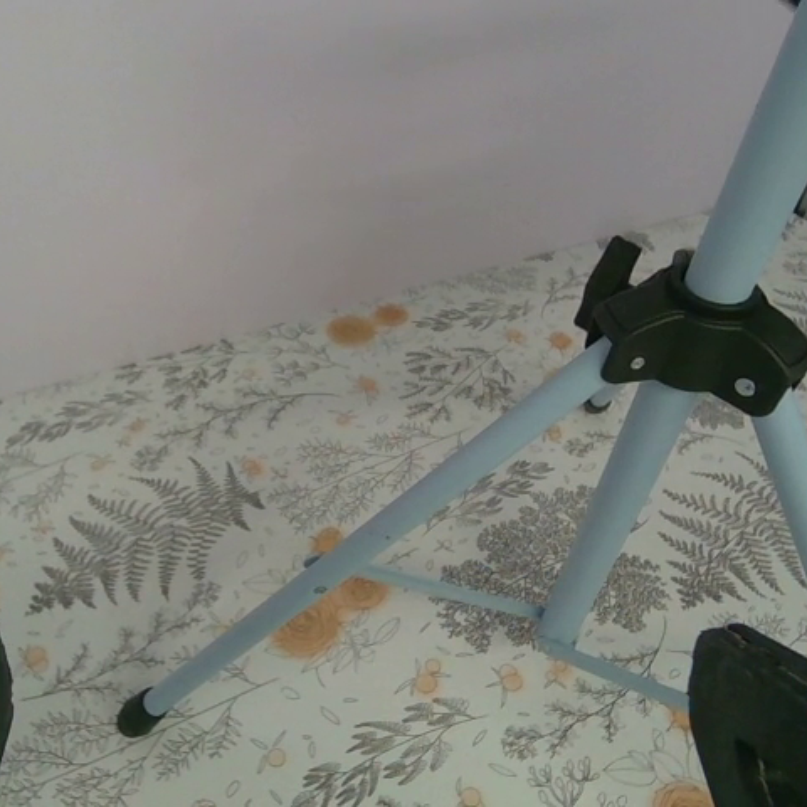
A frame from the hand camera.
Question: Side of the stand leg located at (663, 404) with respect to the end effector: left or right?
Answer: The stand leg located at (663, 404) lies to the gripper's right.

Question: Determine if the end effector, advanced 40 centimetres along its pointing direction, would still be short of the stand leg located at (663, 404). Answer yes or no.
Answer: no

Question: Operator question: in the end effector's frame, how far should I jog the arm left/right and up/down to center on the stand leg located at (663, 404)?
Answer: Aligning the claw with the stand leg located at (663, 404) in the gripper's own frame takes 10.8 centimetres to the right and 3.4 centimetres down.

